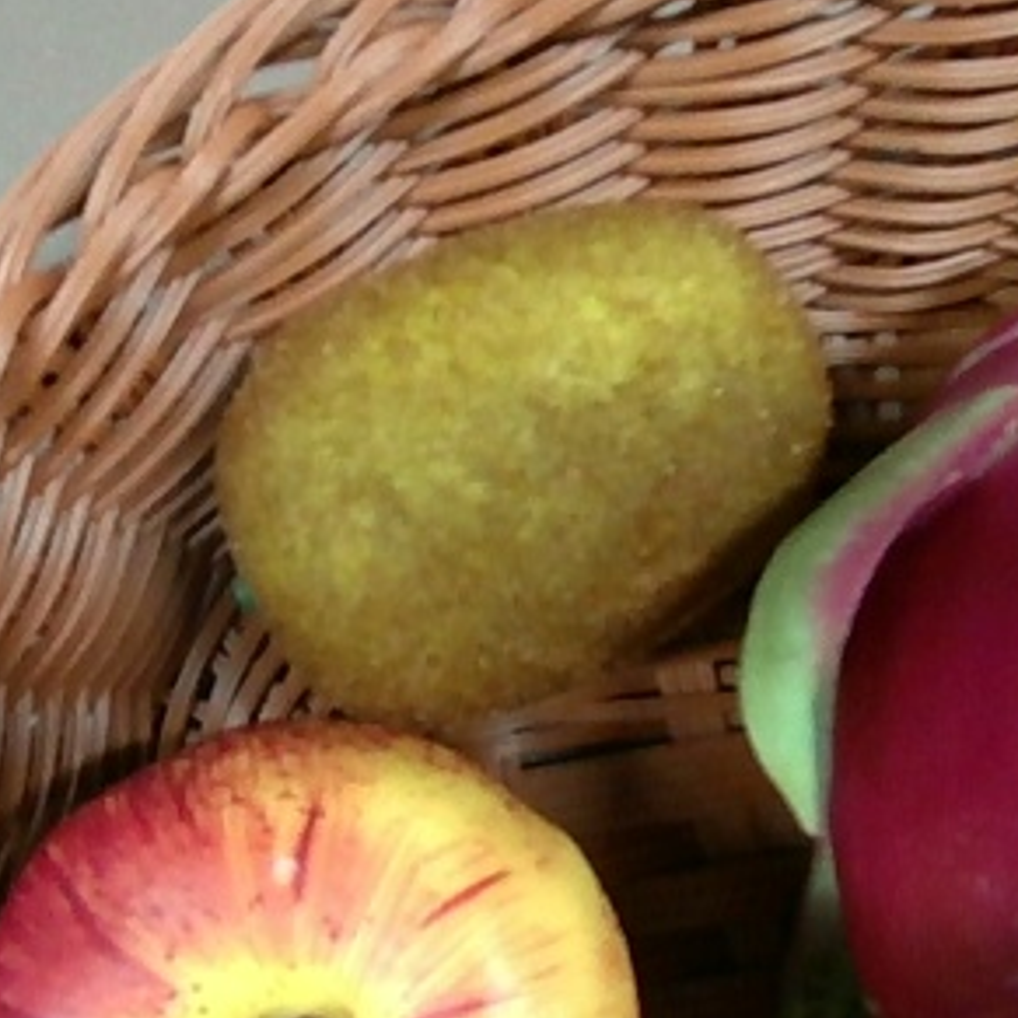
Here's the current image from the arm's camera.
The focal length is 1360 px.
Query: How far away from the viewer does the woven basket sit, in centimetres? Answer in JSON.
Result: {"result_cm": 14.7}
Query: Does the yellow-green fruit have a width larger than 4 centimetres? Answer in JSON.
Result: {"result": true}
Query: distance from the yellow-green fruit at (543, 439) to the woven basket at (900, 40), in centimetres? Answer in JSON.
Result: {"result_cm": 6.3}
